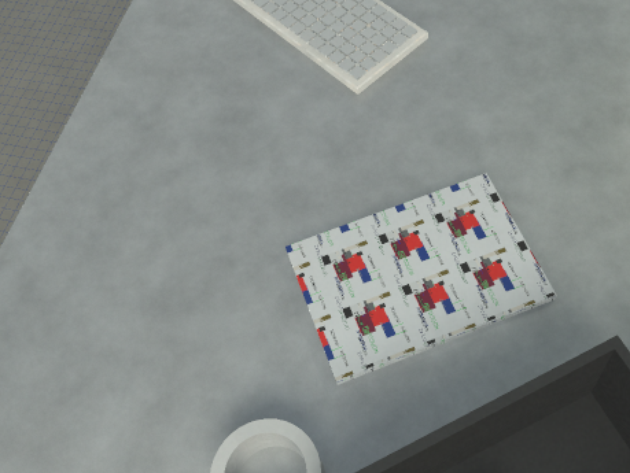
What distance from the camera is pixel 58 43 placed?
2009 mm

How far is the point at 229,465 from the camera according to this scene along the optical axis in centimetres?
75.7

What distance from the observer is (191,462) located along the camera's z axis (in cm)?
79.9

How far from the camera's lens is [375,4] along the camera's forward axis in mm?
1055

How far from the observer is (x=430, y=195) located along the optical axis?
90.5cm

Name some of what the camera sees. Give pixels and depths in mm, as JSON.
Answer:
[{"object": "book", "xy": [416, 277], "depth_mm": 856}, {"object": "keyboard", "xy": [320, 11], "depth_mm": 1059}]

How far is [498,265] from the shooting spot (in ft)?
2.79

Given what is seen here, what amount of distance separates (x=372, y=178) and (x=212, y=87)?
259 millimetres

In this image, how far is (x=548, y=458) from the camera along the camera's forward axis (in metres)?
0.75

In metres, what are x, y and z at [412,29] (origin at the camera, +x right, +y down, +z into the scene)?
(0.127, -0.271, 1.024)

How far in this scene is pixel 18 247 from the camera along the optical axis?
37.38 inches

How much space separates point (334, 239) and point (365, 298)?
8.2 cm

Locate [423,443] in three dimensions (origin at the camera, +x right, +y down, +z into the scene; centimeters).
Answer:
(9.0, 17.1, 66.0)

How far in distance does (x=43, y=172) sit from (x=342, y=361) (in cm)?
45.7
